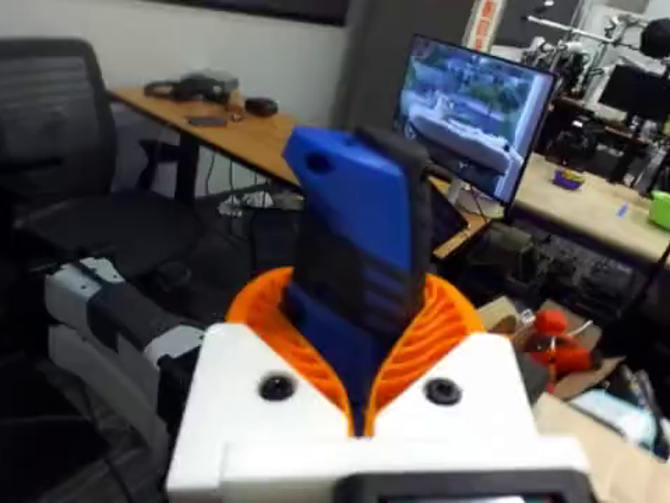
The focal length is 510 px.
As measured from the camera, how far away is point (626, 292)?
8.409 feet

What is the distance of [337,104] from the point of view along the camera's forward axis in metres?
3.274

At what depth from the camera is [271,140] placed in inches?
73.38

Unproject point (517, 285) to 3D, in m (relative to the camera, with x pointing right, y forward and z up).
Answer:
(0.926, 2.584, -0.174)

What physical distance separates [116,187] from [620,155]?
405.1cm

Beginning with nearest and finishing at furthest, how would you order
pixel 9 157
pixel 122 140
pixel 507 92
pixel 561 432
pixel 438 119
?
pixel 561 432
pixel 9 157
pixel 507 92
pixel 438 119
pixel 122 140

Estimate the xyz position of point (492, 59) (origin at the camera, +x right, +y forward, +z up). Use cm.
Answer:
(40.8, 131.1, 49.9)

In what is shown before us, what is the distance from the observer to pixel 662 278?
1.816 meters

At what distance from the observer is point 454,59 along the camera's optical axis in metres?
1.404

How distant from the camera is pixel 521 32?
16.363 ft

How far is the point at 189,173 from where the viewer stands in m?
2.080

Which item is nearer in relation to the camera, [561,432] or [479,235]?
[561,432]

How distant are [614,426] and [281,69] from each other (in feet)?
8.055

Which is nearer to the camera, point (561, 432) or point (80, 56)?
point (561, 432)

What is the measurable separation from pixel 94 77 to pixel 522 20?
434.7 centimetres

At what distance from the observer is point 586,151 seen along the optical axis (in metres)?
2.593

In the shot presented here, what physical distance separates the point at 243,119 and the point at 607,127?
11.201ft

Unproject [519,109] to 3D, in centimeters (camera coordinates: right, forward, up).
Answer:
(46.5, 127.2, 35.7)

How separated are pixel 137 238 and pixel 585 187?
6.333ft

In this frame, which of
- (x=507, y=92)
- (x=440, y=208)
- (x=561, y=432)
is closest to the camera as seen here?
(x=561, y=432)

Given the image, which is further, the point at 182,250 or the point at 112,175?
the point at 112,175

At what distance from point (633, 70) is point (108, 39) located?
4095 mm

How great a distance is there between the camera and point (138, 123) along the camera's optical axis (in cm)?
227.2
